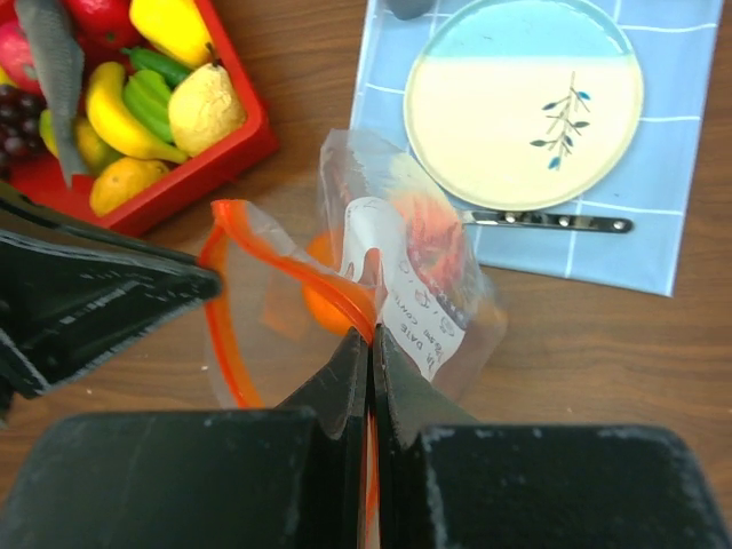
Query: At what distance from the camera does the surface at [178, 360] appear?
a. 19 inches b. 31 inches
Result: a.
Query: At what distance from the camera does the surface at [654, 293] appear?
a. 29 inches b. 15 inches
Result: b.
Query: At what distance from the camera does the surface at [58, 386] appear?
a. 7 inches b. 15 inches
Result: a.
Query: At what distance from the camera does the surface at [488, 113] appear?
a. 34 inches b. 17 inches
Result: b.
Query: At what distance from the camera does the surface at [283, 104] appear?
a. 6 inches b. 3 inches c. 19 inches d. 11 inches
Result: c.
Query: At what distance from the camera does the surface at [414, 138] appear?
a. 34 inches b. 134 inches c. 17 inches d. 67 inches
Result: c.
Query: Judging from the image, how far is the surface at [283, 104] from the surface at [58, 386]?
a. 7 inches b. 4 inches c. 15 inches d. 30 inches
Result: c.
